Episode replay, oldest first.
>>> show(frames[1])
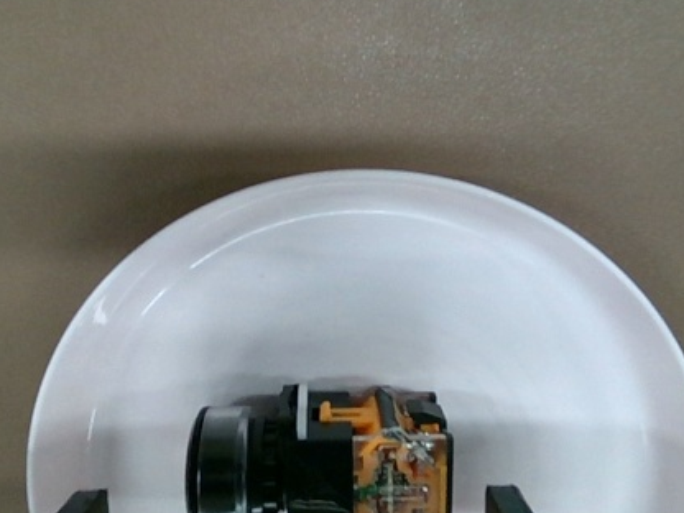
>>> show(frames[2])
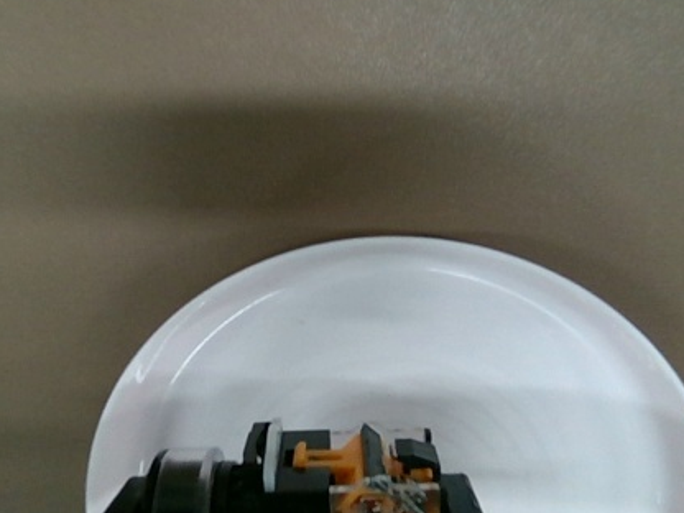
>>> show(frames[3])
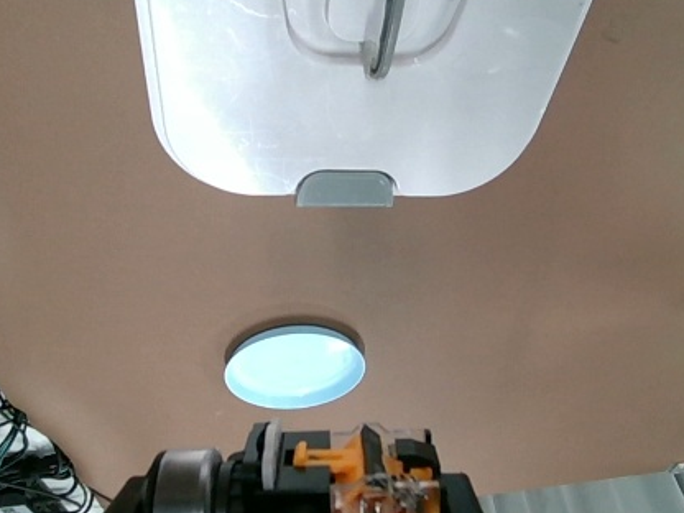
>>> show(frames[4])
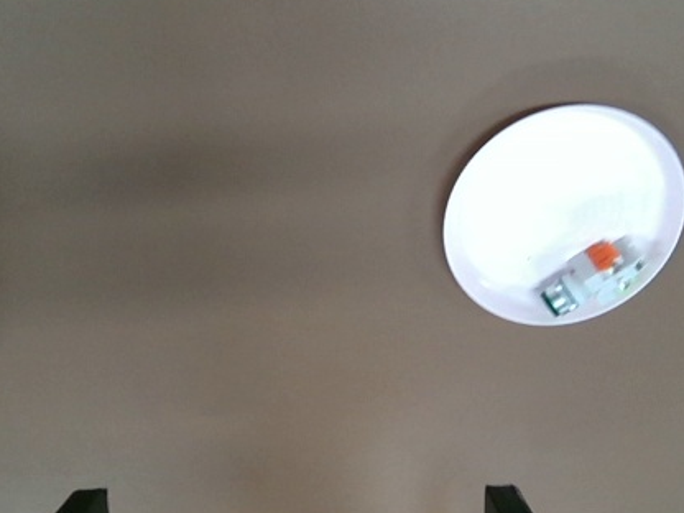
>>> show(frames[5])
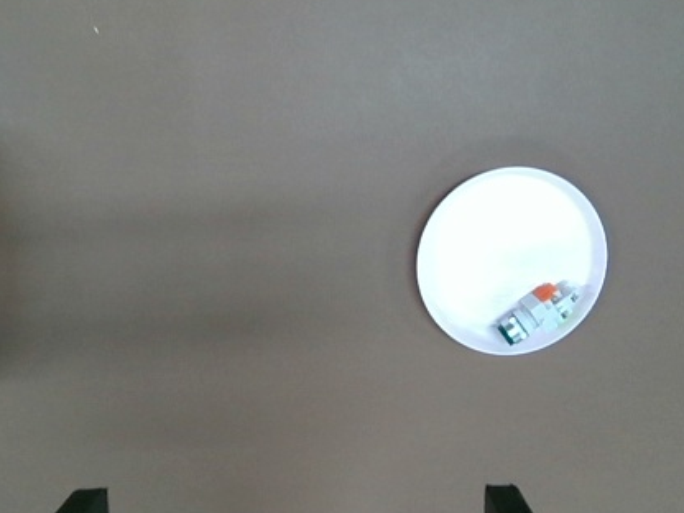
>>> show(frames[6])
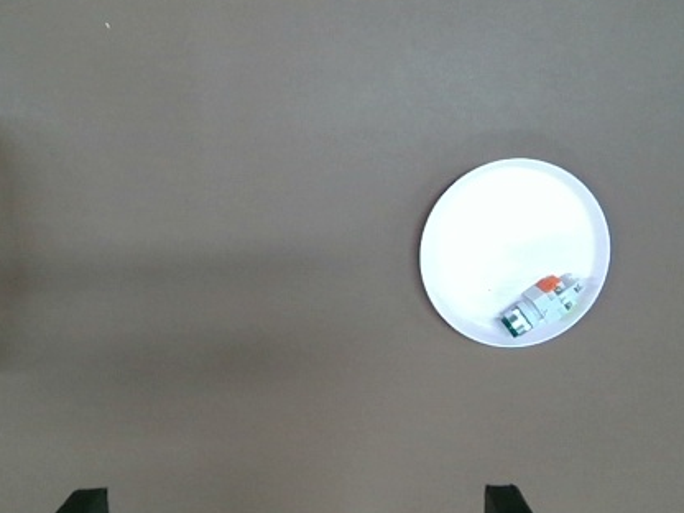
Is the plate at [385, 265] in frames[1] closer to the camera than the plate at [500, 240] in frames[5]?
yes
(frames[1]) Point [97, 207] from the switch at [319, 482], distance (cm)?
9.5 centimeters
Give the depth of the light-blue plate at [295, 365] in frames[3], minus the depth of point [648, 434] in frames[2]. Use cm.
64.0 centimeters
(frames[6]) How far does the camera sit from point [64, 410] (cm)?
65.3 centimeters
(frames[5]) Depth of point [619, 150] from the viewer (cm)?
61.1 centimeters
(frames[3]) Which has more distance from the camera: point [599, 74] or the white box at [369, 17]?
point [599, 74]
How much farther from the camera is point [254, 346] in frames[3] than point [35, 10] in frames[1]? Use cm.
61.6 centimeters
